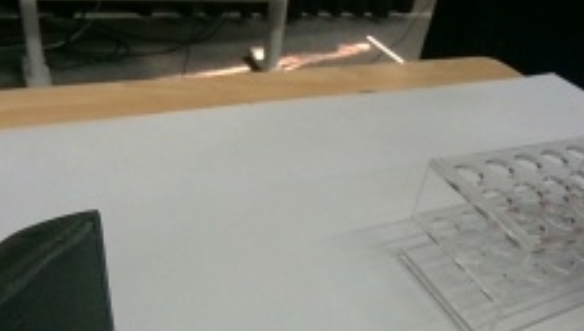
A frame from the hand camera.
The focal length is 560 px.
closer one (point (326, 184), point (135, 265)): point (135, 265)
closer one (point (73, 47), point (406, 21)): point (73, 47)
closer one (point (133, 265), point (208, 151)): point (133, 265)
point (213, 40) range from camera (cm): 219.7
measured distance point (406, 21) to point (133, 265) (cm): 262.2
